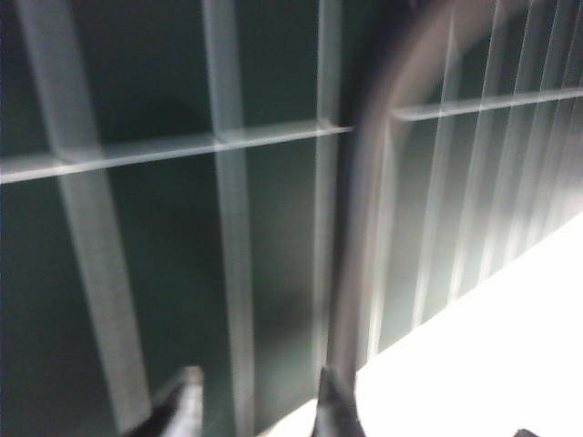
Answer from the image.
Q1. Left or right of the claw is the blurred faucet seen at <364, 228>?
A1. Right.

Q2. Question for the scene: gripper goes 0.2 m ahead in its facing direction — is the blurred faucet seen at <364, 228> still beyond it? Write 1 for yes and 0 for no.
A2. 0

